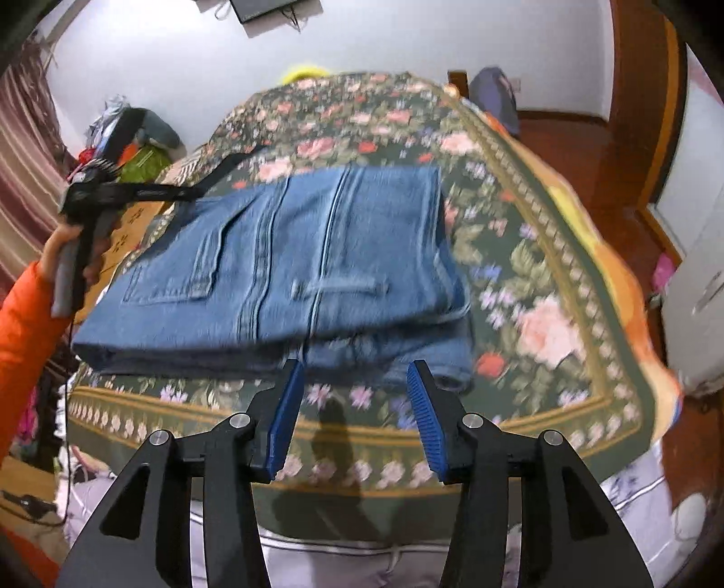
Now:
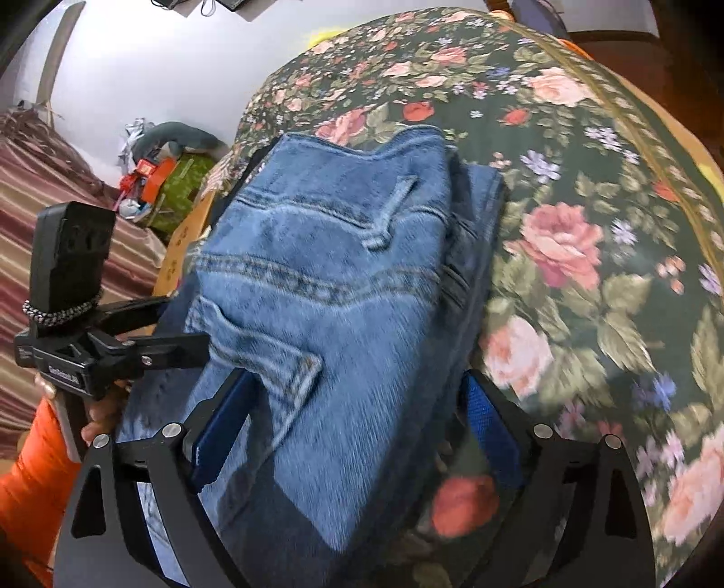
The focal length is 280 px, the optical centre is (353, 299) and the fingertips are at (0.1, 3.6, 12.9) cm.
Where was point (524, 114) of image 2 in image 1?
[430, 157]
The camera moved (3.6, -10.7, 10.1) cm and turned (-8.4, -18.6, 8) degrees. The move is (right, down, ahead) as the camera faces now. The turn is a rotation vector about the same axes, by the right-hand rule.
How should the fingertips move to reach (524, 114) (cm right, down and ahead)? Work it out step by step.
Same point in image 1: (430, 157)
Lens distortion: too large to triangulate
Depth by eye ≈ 14.3 cm
Right of the camera ≈ 12.6 cm
Down from the camera ≈ -13.7 cm
Offset = (right, down, depth) − fingertips = (12.6, -13.7, 14.3) − (0.1, 3.6, 12.9) = (12.5, -17.3, 1.4) cm
Would the fingertips close on that exact spot? no
